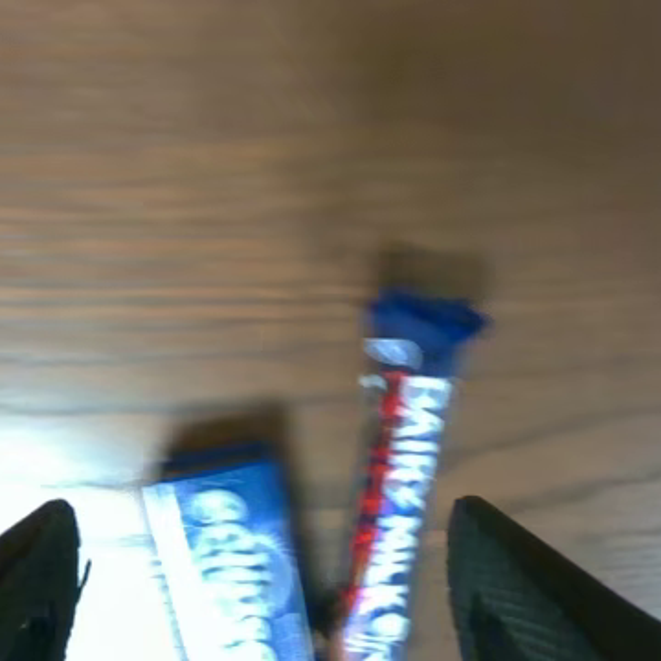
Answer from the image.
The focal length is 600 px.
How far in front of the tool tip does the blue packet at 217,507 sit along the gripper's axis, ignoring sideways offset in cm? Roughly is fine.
~7 cm
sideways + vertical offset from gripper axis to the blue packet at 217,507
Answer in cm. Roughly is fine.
left 1 cm, down 5 cm
